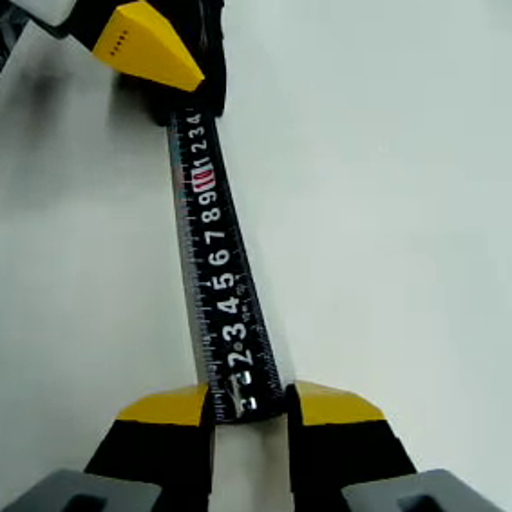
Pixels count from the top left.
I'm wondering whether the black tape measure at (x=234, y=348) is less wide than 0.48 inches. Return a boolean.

false

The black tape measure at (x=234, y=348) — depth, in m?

roughly 0.121 metres

